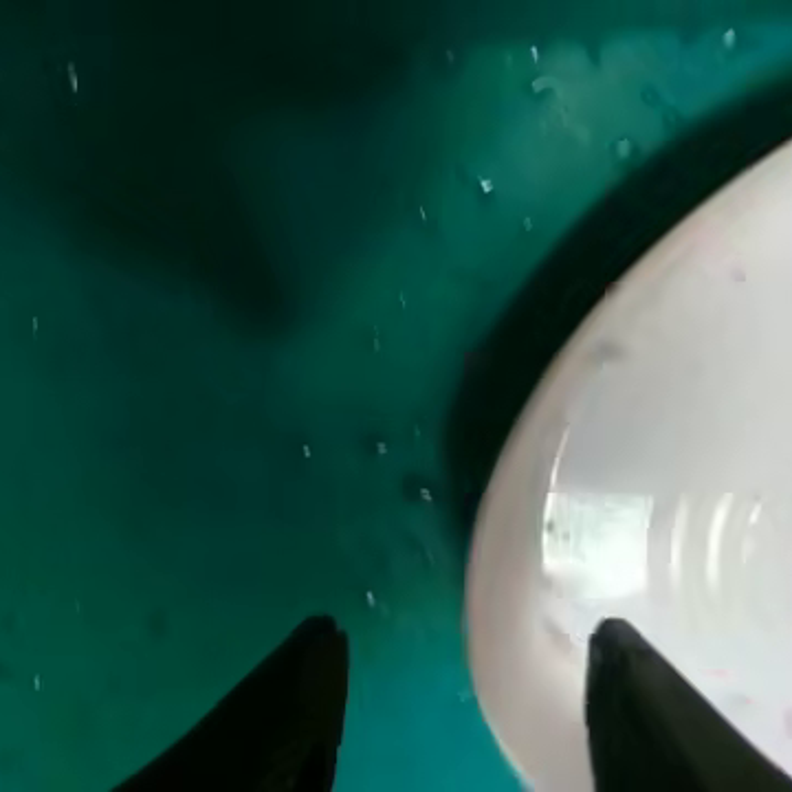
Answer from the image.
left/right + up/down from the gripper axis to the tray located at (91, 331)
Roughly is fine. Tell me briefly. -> It's 6 cm left and 3 cm up.
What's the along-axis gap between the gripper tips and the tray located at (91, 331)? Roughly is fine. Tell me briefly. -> 4 cm or so.
